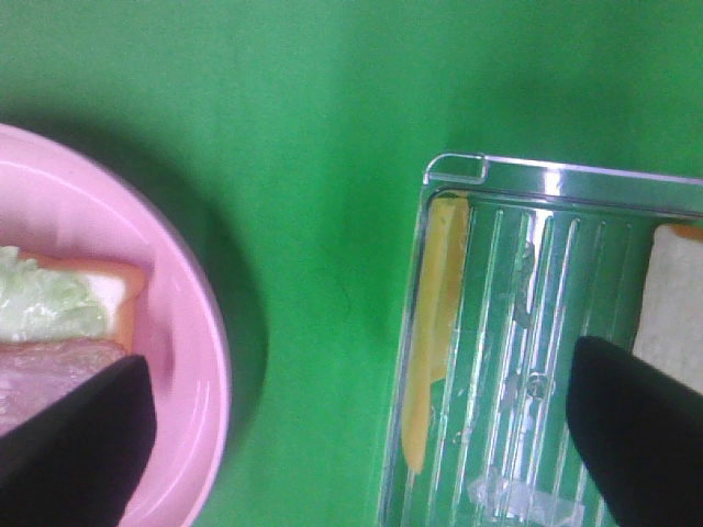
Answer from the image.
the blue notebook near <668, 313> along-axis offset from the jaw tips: not in view
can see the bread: yes
